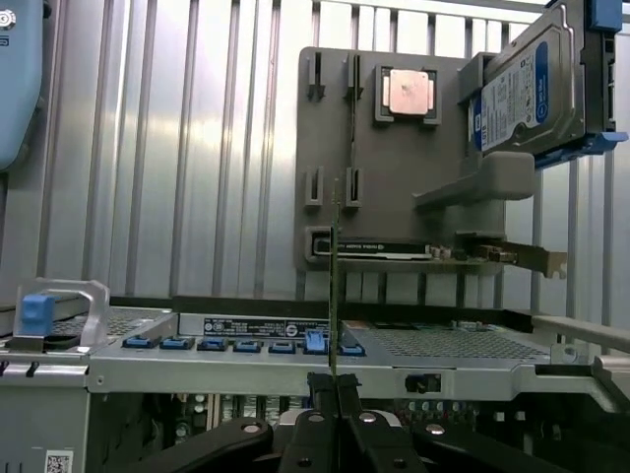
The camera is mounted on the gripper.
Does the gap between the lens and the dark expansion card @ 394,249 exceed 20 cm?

yes

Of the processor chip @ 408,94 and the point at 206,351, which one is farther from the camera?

the processor chip @ 408,94

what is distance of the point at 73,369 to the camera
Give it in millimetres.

193 mm

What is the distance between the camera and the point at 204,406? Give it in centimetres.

33.6 cm

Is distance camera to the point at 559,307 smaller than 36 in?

yes

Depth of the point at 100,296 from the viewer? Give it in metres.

0.226 m

